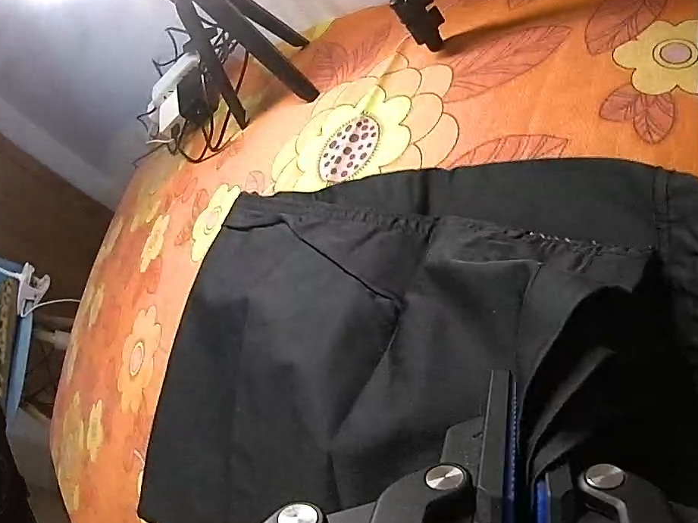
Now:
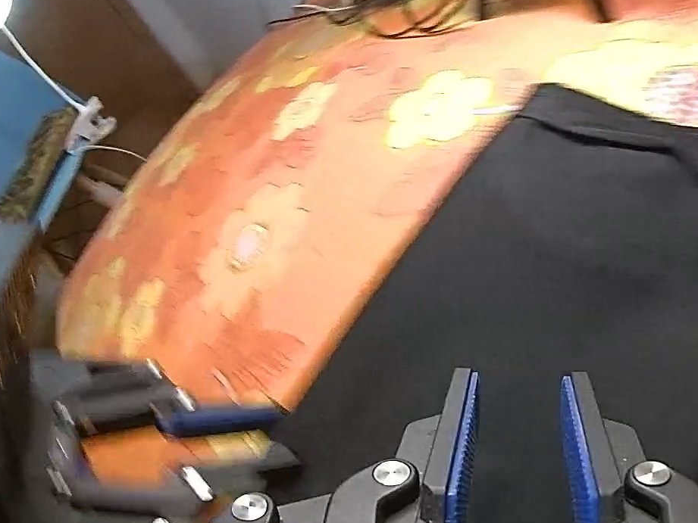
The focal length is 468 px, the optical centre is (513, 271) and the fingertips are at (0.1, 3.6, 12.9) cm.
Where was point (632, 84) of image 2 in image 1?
[313, 157]
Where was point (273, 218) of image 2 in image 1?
[145, 334]
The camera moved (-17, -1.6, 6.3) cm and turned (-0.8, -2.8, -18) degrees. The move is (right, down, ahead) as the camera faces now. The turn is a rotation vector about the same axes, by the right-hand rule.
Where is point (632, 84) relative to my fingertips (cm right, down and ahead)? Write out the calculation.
In image 1: (313, 157)
Lens distortion: too large to triangulate
Estimated depth ≈ 26.3 cm
Right of the camera ≈ 7.3 cm
Down from the camera ≈ -11.4 cm
Offset = (right, down, depth) − fingertips = (7.3, -11.4, 26.3) − (0.1, 3.6, 12.9) = (7.2, -15.0, 13.4) cm
Would the fingertips close on that exact spot? no
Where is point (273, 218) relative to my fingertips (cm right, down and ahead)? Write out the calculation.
In image 1: (145, 334)
Lens distortion: too large to triangulate
Estimated depth ≈ 30.2 cm
Right of the camera ≈ -17.2 cm
Down from the camera ≈ -3.8 cm
Offset = (right, down, depth) − fingertips = (-17.2, -3.8, 30.2) − (0.1, 3.6, 12.9) = (-17.3, -7.4, 17.3) cm
Would the fingertips close on that exact spot? no
